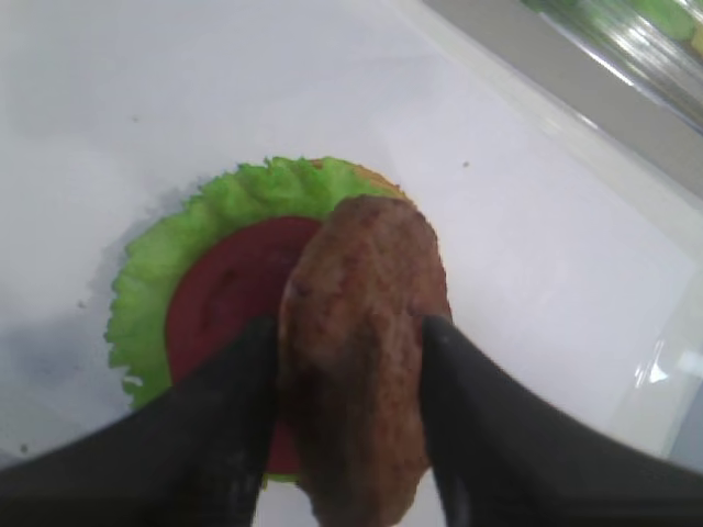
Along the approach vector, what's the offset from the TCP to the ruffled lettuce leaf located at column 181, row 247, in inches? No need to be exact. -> 2 inches or so.
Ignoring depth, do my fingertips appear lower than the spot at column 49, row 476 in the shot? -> Nope.
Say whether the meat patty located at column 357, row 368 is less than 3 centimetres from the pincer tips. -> yep
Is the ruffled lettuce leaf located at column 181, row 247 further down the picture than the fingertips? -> Nope.
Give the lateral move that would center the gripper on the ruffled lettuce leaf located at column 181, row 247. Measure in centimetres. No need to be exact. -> 6 centimetres left, more or less.
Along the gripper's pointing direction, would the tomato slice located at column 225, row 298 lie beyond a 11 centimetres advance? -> nope
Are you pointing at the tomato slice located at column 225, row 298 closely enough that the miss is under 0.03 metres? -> nope
